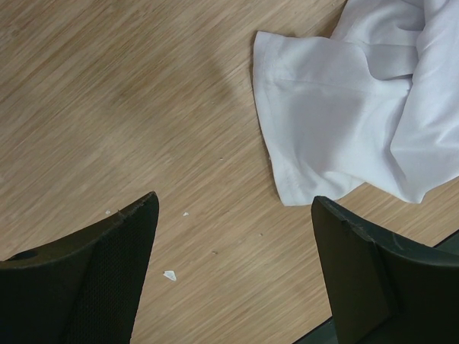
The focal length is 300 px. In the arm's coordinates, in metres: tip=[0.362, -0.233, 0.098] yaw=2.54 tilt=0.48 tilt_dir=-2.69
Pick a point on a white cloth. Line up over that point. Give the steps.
White cloth: at (377, 103)
Going straight down, the gripper lands at: (210, 138)
Offset right in the image ≈ 0.090 m
Offset up in the image ≈ 0.037 m
Image right, in the arm's axes = (cos(yaw), sin(yaw)) = (cos(2.54), sin(2.54)) = (-0.824, 0.566)
Image up, in the arm's axes = (-sin(yaw), cos(yaw)) = (-0.566, -0.824)
Move = offset right * image right + offset up * image up = 0.090 * (-0.824, 0.566) + 0.037 * (-0.566, -0.824) = (-0.095, 0.020) m
Goal = tip + move = (0.362, -0.233) + (-0.095, 0.020) = (0.267, -0.213) m
Distance to move = sqrt((-0.095)^2 + 0.020^2) = 0.097 m
Lined up already (within 0.02 m)? 0.097 >= 0.02, so no
